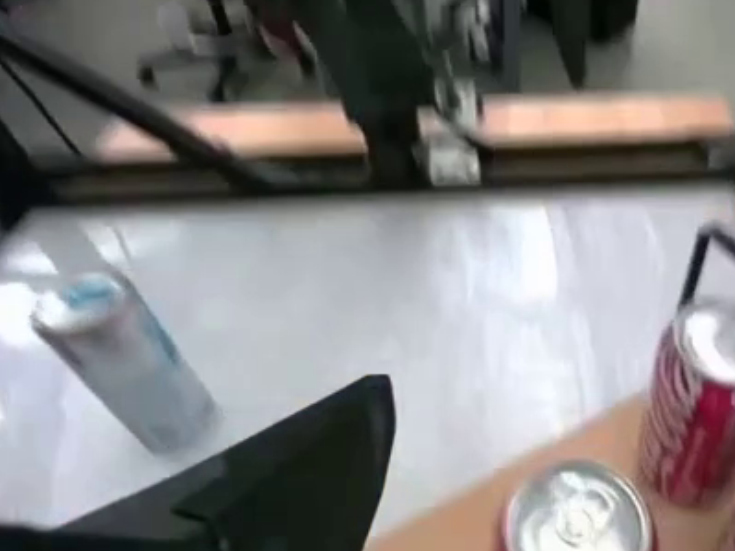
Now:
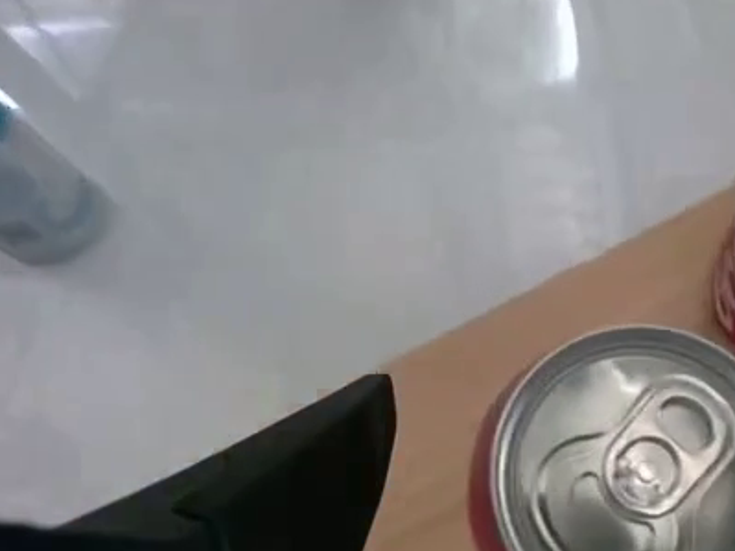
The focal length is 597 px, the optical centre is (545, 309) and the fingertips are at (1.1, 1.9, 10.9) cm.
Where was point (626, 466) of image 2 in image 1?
[567, 521]
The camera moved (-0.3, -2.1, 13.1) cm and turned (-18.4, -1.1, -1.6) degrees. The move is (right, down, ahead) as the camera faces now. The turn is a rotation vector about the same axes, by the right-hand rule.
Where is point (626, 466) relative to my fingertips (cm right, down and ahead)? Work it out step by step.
In image 1: (567, 521)
Lens distortion: small
With the camera's turn undone = (567, 521) rotated by (18.4, 1.1, 1.6) degrees = (574, 322)
Parallax in y = 322 − 466 = -144 px
Pixels from centre = 322 − 309 = 13 px
Depth = (focal length × move down − pixels from centre × move ahead) ÷ parallax = (597 × (-2.1) − 13 × 13.1) ÷ (-144) = (-1253.7 − 170.3) ÷ (-144) = -1424 ÷ (-144) = 9.9 cm
Right of the camera = (x − centre x) × depth ÷ focal length = (626 − 545) × 9.9 ÷ 597 = 1.3 cm
Down from the camera = (y − centre y) × depth ÷ focal length = (466 − 309) × 9.9 ÷ 597 = 2.6 cm
From the fingertips = (right, down, depth) − fingertips = (1.3, 2.6, 9.9) − (1.1, 1.9, 10.9) = (0.2, 0.7, -1.0) cm
Would the fingertips close on that exact spot? yes
